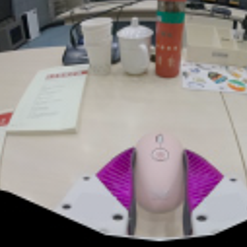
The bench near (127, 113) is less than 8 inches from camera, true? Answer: No.
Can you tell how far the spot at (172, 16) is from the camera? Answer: Roughly 11.7 inches.
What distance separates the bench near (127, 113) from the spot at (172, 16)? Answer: Roughly 8.9 inches.
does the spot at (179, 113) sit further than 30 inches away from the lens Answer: No.
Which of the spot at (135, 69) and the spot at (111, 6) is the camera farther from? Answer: The spot at (111, 6).
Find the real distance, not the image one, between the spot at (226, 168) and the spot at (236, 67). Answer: Roughly 14.4 inches.
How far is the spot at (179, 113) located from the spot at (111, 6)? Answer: Roughly 64.2 inches.
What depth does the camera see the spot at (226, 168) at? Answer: Roughly 8.6 inches.
